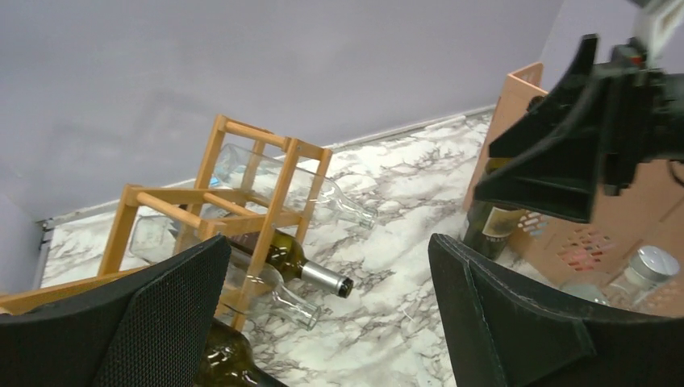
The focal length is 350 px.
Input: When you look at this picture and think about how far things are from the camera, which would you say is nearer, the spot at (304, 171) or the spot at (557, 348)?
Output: The spot at (557, 348).
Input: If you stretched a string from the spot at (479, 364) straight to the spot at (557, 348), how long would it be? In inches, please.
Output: 1.6 inches.
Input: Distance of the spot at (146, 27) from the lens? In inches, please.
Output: 20.9 inches.
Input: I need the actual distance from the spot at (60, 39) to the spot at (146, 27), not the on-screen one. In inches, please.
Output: 4.6 inches.
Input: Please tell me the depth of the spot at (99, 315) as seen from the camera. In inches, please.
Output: 2.7 inches.
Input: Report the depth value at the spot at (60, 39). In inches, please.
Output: 19.8 inches.
